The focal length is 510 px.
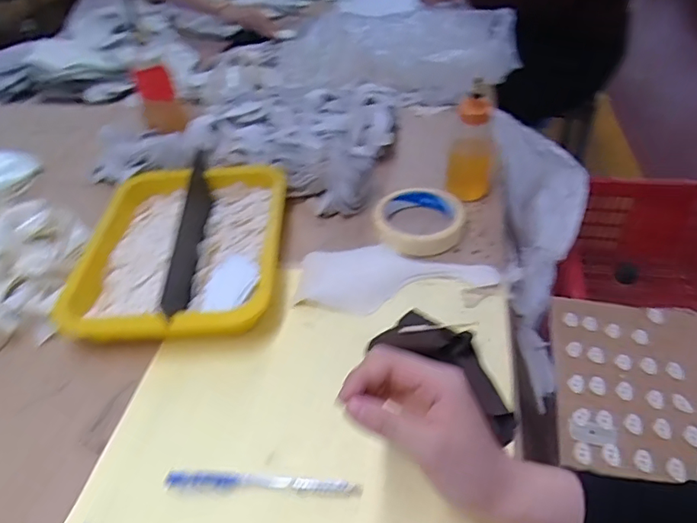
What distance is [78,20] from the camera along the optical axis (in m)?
1.186

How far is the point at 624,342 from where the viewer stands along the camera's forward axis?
690 millimetres

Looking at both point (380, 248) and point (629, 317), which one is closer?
point (380, 248)

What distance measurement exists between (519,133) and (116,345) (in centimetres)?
60.8

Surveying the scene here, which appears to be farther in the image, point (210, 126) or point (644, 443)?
point (210, 126)

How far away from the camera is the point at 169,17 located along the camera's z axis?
4.052ft

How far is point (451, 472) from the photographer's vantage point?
0.303 metres

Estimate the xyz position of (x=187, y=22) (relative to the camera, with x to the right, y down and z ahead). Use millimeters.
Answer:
(-385, -573, 1231)

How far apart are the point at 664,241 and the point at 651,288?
10.6cm

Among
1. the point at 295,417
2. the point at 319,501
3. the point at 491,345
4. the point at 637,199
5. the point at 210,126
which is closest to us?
the point at 319,501

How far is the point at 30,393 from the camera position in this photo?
0.438 m

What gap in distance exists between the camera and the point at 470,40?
806 mm

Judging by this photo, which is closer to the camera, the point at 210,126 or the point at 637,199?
the point at 210,126

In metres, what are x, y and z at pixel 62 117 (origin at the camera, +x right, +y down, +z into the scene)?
(-0.481, -0.243, 0.865)

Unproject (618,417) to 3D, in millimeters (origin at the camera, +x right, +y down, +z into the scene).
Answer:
(321, 185, 611)

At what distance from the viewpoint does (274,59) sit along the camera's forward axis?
924mm

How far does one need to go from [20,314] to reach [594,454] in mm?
622

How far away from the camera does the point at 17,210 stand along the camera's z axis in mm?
563

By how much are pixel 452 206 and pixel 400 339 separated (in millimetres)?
198

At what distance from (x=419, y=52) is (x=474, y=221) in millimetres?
363

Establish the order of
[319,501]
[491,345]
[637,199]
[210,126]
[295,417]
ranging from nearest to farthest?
1. [319,501]
2. [295,417]
3. [491,345]
4. [210,126]
5. [637,199]

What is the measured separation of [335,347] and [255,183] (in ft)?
0.822

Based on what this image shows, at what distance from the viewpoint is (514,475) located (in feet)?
1.031
